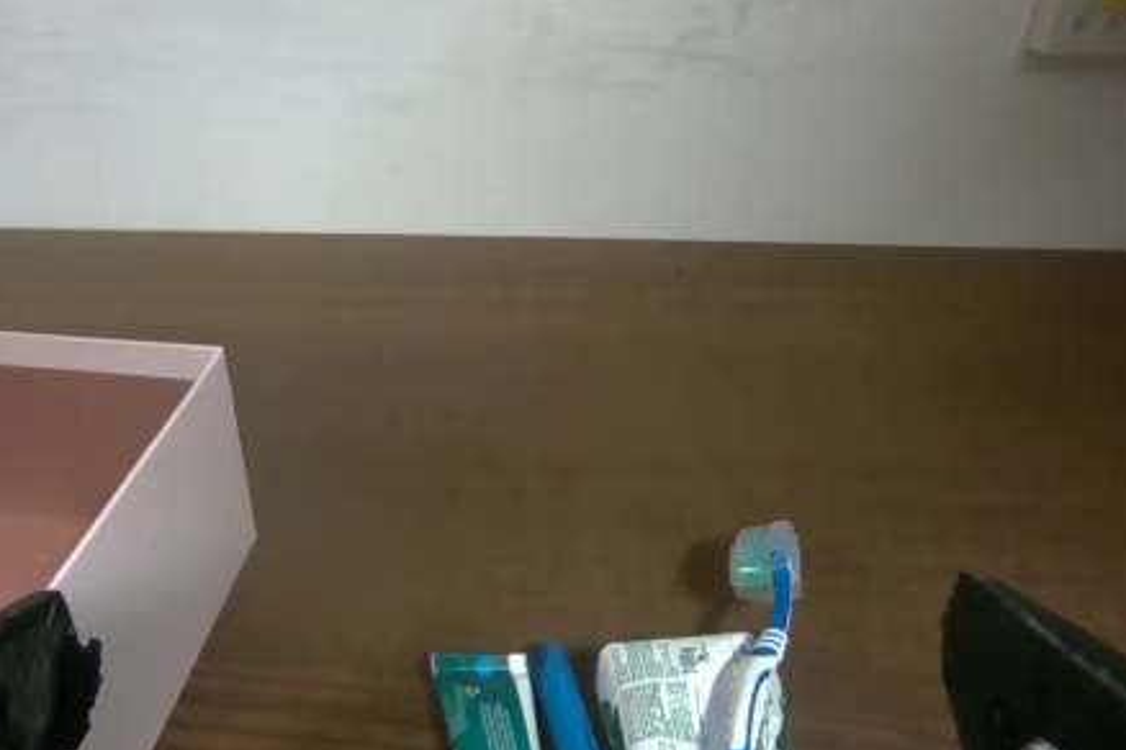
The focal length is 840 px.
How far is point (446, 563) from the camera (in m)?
0.338
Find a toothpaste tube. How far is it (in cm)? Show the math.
Pixel: (482, 681)
Endpoints: (449, 730), (533, 718)
Apparent span = √((533 − 449)² + (730 − 718)²) = 85 px
Physical span ≈ 2.7 cm
Depth = focal length × physical span / apparent span = 840 × 2.7 / 85 = 26.7 cm
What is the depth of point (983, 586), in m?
0.086
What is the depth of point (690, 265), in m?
0.586
